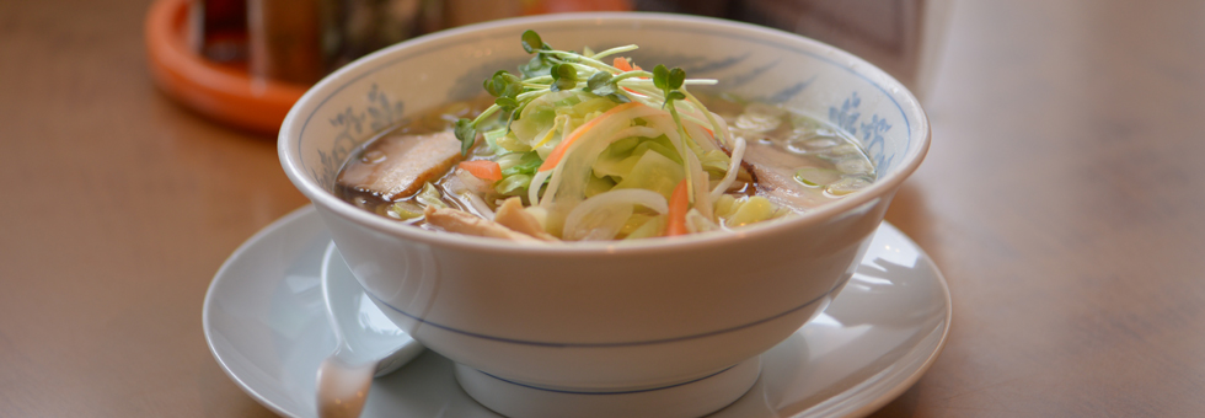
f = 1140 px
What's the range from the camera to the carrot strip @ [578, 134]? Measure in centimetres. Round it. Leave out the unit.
36
